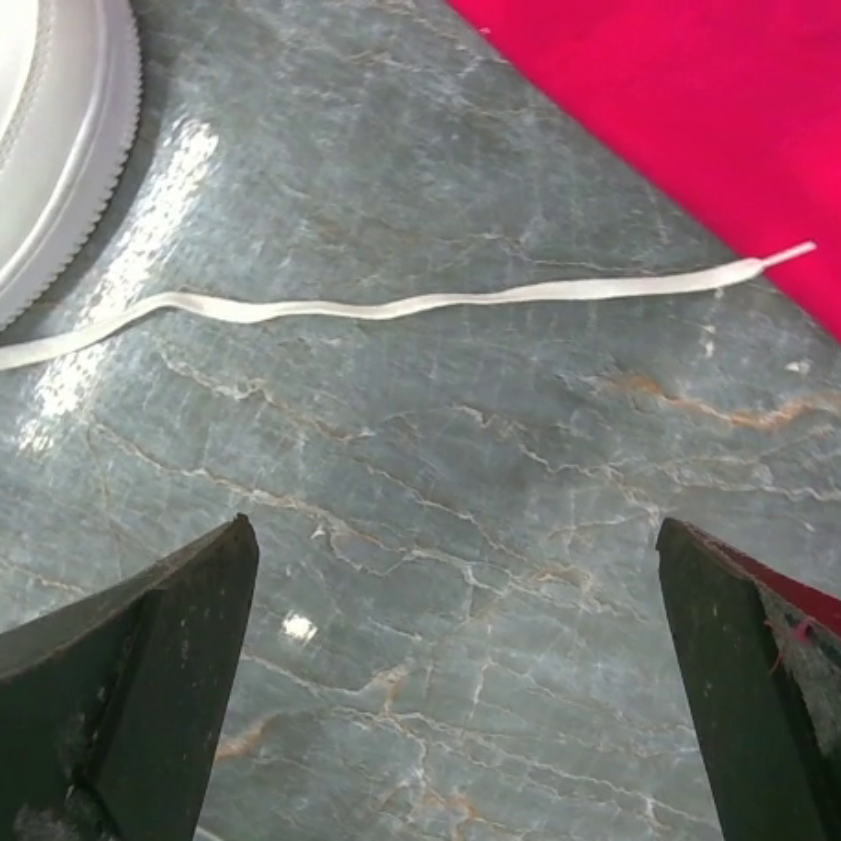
left or right to line up w/ the red cloth at (797, 112)? Answer: Right
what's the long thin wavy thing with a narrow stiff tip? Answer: a white shoelace
Tell me whether the jaws would still fall short of the red cloth at (797, 112) once pushed 300 millimetres along their axis. Answer yes or no. Answer: No
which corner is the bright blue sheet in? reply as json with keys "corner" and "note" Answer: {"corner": "top right", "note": "the sheet there is pinkish red, not blue"}
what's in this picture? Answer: a white shoelace lies across a grey-green marbled surface, with part of a white shoe at the top left, a pinkish-red cloth at the top right and two dark gripper fingers at the bottom.
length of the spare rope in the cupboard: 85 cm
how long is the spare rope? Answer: 85 cm
